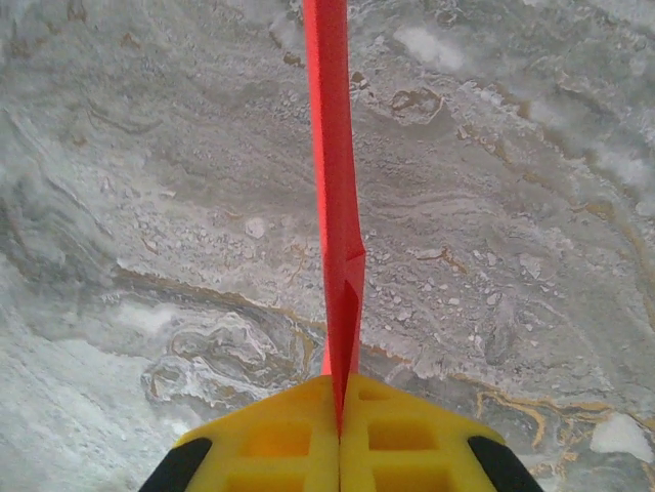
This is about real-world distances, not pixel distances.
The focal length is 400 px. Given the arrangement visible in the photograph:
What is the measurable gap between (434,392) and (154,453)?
15.5 centimetres

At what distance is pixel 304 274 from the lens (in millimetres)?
192

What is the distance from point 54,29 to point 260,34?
133mm

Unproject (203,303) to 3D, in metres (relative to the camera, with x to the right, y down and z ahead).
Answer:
(-0.067, 0.030, 0.207)

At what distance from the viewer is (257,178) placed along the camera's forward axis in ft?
0.650

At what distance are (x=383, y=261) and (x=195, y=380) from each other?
0.116m

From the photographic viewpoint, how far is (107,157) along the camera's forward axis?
0.222 m

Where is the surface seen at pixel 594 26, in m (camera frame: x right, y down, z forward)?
(0.105, -0.088, 0.159)

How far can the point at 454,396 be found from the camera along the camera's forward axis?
175mm

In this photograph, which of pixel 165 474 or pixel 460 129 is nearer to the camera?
pixel 165 474

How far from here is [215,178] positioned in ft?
0.670

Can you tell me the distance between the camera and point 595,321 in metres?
0.160

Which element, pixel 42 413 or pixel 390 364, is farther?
pixel 42 413

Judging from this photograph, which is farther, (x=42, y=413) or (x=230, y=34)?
(x=42, y=413)

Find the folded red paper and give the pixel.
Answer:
(333, 154)

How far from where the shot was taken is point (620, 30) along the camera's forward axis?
0.156m

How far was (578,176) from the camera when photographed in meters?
0.161

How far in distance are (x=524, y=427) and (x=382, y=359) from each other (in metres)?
0.065
